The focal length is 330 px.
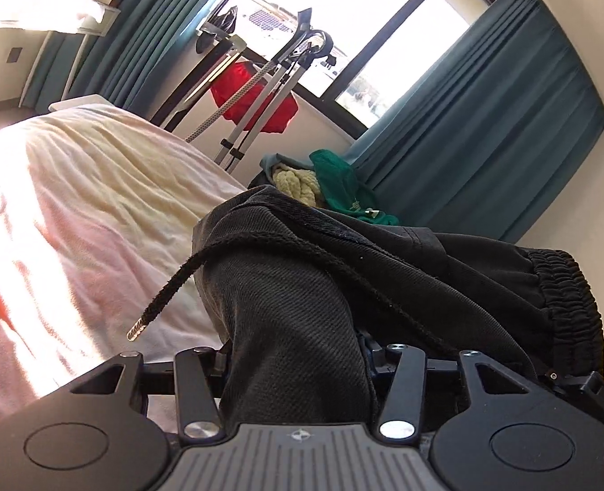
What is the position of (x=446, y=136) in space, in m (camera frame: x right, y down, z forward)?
(0.820, -0.625, 1.717)

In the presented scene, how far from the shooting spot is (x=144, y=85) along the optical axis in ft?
4.780

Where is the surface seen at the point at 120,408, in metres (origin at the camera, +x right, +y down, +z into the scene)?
(-0.041, 0.037, 0.061)

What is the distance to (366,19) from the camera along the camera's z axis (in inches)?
63.58

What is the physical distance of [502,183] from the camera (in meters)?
1.866

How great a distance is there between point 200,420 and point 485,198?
7.319 feet

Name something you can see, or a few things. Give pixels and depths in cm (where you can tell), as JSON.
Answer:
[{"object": "bed", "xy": [52, 228], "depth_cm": 31.0}, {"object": "dark grey garment", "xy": [297, 322]}, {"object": "teal curtains", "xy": [499, 129], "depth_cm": 168.7}, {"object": "drawstring", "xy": [165, 291]}]

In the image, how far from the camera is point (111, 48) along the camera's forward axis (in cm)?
134.5

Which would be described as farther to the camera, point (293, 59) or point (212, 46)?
point (212, 46)

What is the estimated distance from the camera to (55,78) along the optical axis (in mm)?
1341

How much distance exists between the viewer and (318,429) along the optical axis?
0.060 meters

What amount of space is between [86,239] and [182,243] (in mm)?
159

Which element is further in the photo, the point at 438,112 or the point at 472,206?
the point at 472,206

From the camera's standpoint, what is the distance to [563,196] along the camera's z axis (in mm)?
1811

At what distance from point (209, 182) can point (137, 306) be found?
0.354 meters

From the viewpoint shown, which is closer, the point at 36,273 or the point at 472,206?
the point at 36,273

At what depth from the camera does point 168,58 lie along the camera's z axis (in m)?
1.447

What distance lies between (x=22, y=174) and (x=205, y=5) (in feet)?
4.964
